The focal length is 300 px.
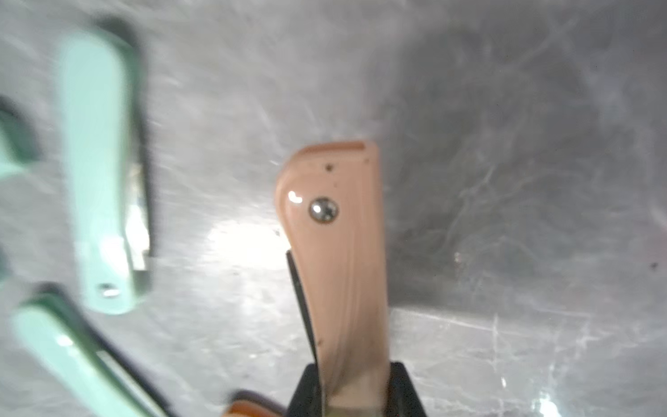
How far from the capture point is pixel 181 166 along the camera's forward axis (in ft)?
0.35

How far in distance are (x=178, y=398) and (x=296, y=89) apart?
0.15m

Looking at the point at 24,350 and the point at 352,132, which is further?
the point at 24,350

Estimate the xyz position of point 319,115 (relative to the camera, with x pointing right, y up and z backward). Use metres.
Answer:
(-0.004, 0.027, -0.095)

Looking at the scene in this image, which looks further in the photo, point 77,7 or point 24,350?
point 24,350

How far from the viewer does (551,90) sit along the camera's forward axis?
0.272ft

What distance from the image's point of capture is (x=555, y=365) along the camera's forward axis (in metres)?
0.11

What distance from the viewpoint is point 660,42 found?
76mm

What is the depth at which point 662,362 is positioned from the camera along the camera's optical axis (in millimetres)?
104

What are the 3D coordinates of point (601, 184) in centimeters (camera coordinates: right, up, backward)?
(8.2, 0.7, -8.9)

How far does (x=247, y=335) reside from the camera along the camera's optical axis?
0.13m

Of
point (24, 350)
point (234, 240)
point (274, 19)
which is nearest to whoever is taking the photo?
point (274, 19)

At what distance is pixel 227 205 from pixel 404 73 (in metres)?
0.07

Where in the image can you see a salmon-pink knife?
(341, 273)

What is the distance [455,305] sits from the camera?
109mm

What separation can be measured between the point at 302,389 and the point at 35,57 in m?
0.13

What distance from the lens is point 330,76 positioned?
91 mm

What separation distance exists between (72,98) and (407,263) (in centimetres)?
11.9
